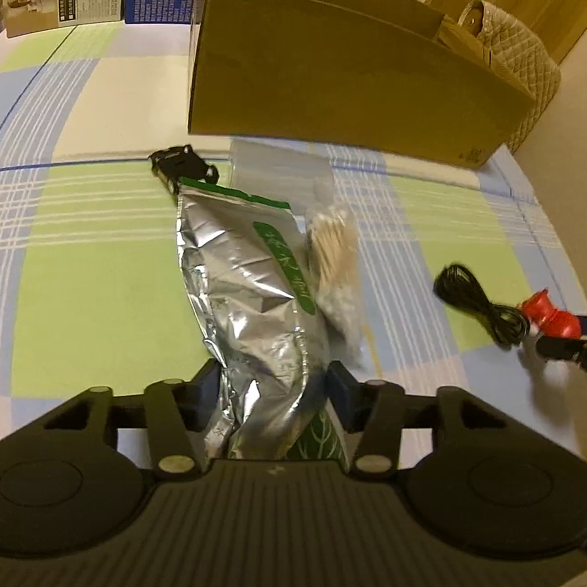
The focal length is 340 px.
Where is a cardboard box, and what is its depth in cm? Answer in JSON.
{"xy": [391, 76], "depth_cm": 21.3}
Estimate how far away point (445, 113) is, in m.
0.25
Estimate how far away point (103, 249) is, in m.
0.19
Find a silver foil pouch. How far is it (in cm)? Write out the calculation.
Location: (240, 245)
Opposite edges: (199, 323), (316, 307)
Size in pixels = sqrt((316 - 199)**2 + (323 - 307)**2) = 118 px
Real size ~ 5.1 cm
Depth = focal length * real size / size in pixels = 340 * 5.1 / 118 = 14.7 cm
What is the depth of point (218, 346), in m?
0.14
